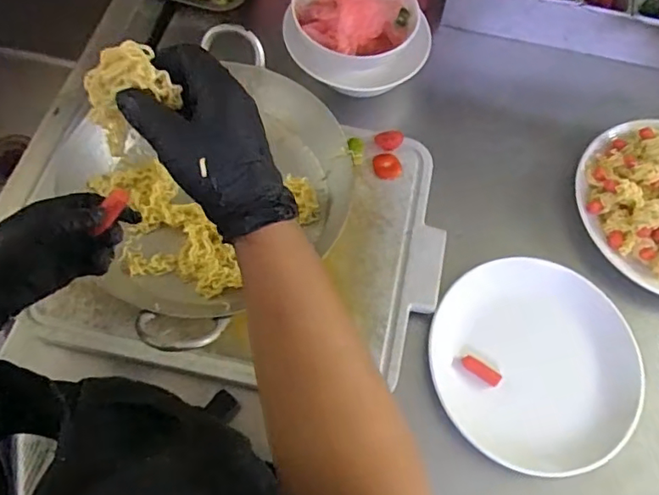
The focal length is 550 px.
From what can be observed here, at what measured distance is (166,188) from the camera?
0.659m

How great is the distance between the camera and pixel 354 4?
2.195 ft

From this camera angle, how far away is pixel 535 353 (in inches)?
24.72

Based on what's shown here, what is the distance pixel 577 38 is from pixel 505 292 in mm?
425

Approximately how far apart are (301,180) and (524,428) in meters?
0.372

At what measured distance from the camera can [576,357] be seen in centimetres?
62.2

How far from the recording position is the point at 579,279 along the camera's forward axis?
0.643 metres

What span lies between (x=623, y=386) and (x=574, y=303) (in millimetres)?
100

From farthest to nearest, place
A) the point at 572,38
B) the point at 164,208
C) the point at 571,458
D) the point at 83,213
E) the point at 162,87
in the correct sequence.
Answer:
the point at 572,38, the point at 164,208, the point at 571,458, the point at 83,213, the point at 162,87

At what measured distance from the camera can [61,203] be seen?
50.9 centimetres

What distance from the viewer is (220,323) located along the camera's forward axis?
561mm

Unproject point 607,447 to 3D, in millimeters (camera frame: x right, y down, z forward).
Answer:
(290, 208, 578)

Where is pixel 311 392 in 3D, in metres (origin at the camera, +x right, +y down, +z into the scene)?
(-0.010, 0.086, 0.338)

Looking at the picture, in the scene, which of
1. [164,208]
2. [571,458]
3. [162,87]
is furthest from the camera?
[164,208]

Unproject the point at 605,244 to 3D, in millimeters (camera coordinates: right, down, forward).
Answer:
(350, -5, 686)

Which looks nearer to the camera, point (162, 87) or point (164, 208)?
point (162, 87)

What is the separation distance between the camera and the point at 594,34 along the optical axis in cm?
77.7

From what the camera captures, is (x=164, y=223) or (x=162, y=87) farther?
(x=164, y=223)

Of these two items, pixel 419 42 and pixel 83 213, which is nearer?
pixel 83 213

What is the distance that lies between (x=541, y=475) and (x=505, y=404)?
0.247ft

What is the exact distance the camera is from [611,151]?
0.710 m

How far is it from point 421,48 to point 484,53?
19.8 centimetres

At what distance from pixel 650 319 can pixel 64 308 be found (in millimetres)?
683
